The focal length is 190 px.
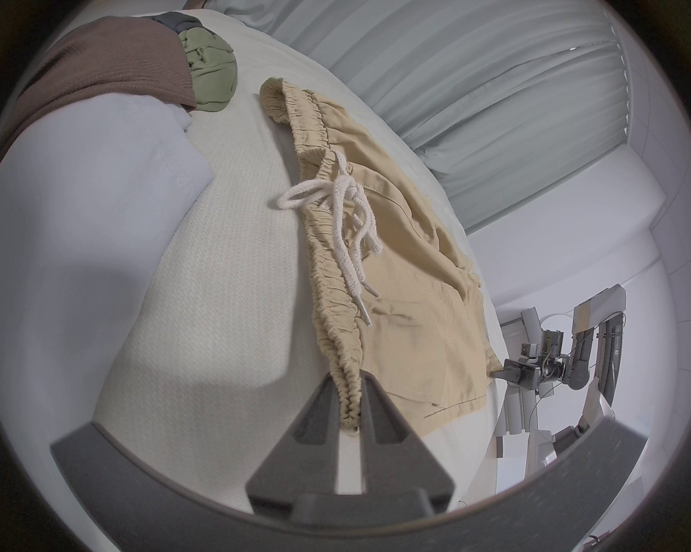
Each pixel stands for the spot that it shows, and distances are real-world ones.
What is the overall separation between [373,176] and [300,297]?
118mm

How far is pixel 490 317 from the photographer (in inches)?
23.32

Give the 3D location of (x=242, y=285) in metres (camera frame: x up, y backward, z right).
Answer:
(-0.004, -0.084, -0.050)

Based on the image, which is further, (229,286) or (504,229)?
(504,229)

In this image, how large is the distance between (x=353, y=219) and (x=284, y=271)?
5.8 centimetres

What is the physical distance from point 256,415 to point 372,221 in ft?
0.424

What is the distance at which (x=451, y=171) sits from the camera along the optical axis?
4.006ft

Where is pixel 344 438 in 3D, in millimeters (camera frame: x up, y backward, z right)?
(-88, -82, -1)

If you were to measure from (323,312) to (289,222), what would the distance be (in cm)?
6.6

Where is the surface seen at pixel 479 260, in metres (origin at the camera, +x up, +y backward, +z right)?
(0.194, -1.858, 1.536)

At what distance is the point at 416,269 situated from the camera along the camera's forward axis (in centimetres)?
20.3

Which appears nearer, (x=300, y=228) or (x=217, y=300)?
(x=217, y=300)

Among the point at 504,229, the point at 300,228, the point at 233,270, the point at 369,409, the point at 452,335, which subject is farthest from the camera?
the point at 504,229

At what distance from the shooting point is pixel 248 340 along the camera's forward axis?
0.249 feet

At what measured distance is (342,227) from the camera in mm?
111

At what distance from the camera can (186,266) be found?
69 millimetres

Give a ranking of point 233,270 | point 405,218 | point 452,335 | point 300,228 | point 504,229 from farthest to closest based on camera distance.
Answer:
point 504,229, point 452,335, point 405,218, point 300,228, point 233,270

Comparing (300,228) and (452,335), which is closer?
(300,228)

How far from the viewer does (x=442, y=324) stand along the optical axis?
204mm

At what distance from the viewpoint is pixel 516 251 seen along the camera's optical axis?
1578 millimetres

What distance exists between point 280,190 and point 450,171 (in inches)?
62.69

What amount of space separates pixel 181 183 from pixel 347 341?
11.0cm

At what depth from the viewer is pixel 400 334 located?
13.0 cm
